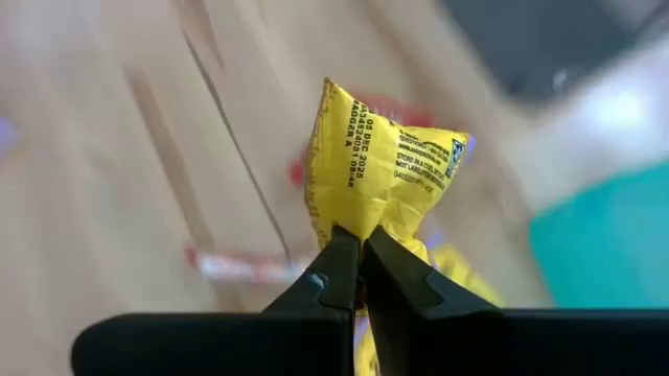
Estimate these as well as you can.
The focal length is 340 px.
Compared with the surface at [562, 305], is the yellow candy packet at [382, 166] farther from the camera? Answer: No
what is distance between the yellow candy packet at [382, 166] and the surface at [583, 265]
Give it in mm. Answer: About 177 millimetres, straight-line.
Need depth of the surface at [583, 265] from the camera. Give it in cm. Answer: Maybe 20.3 centimetres.
